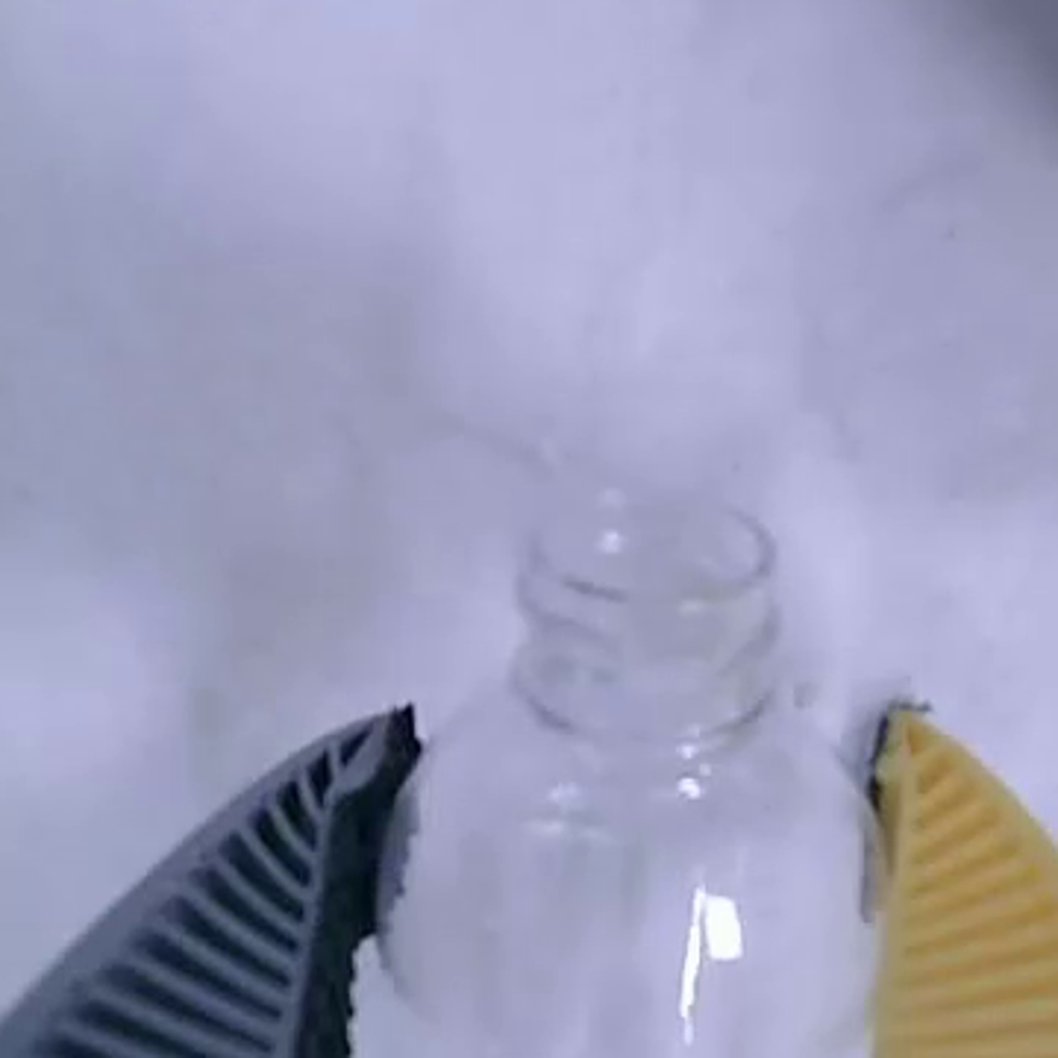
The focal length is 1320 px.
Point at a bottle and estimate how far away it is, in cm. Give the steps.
Pixel: (633, 868)
Endpoints: (383, 872), (877, 872)
Apparent size = 877 − 383 = 494 px
Actual size ≈ 4.3 cm
Depth = focal length × actual size / apparent size = 1320 × 4.3 / 494 = 11.5 cm
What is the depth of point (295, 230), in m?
0.131
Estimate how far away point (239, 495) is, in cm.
13.8
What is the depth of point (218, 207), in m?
0.130
